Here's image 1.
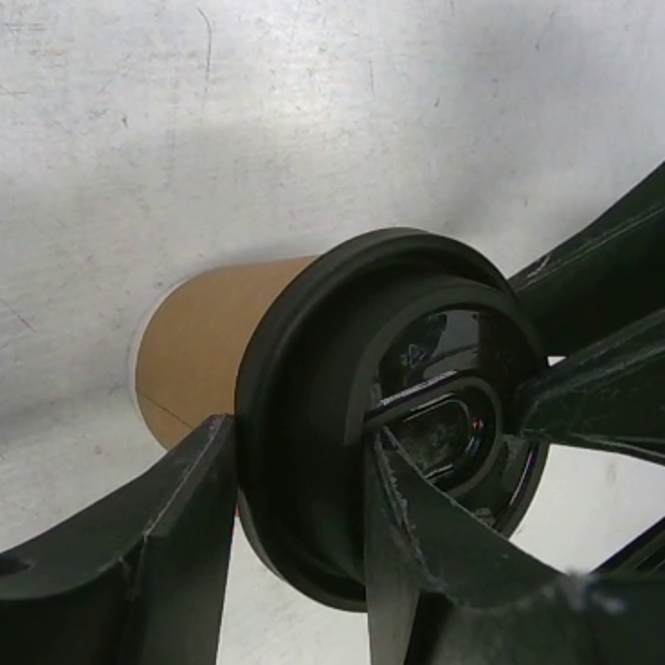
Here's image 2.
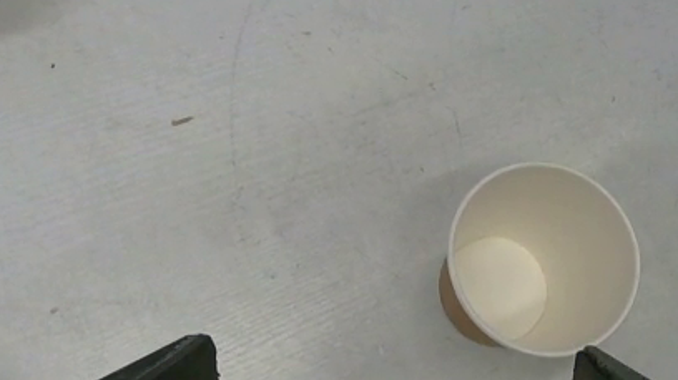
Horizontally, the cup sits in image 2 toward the right.
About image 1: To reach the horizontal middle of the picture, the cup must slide right.
